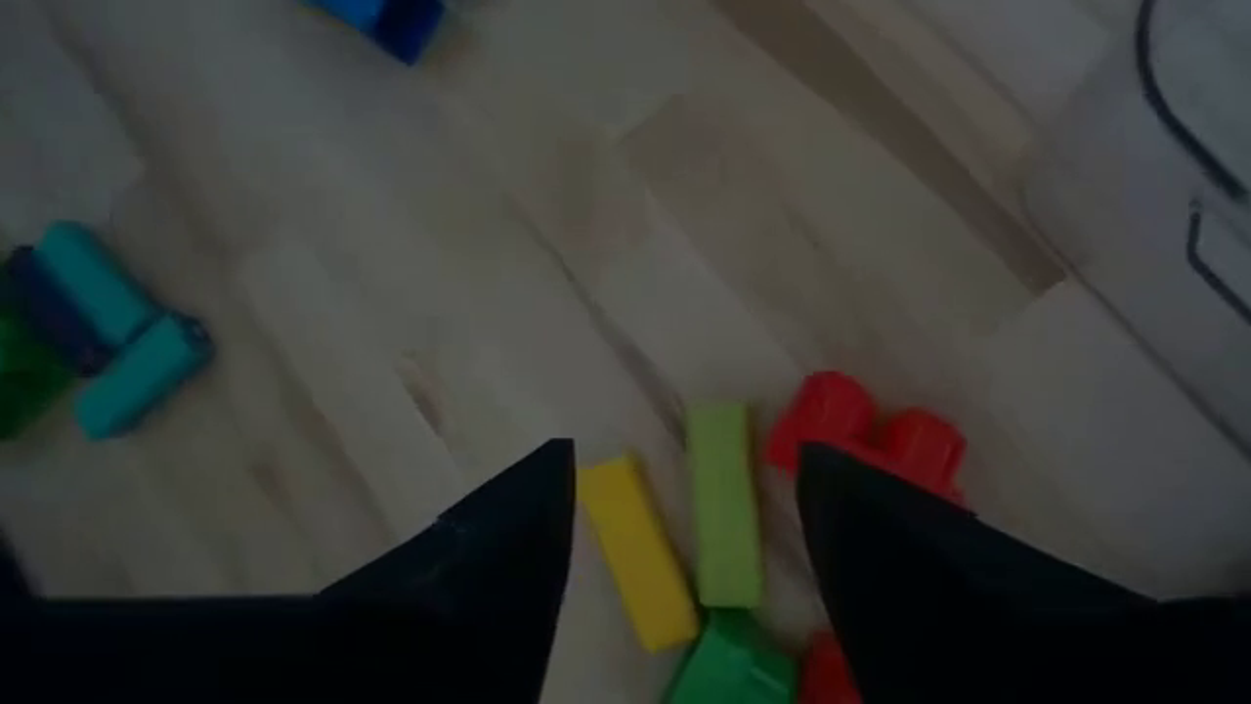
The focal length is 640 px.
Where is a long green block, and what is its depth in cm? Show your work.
Pixel: (724, 503)
Edges: (717, 403), (732, 606)
Size in pixels = √((732 - 717)² + (606 - 403)²) = 204 px
Real size ≈ 7.5 cm
Depth = focal length × real size / size in pixels = 640 × 7.5 / 204 = 23.5 cm
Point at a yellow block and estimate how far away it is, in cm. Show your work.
Pixel: (636, 552)
Edges: (603, 464), (676, 645)
Size in pixels = √((676 - 603)² + (645 - 464)²) = 195 px
Real size ≈ 7.3 cm
Depth = focal length × real size / size in pixels = 640 × 7.3 / 195 = 24.0 cm
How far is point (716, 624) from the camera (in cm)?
22.8
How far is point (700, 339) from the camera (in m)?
0.253
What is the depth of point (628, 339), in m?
0.260
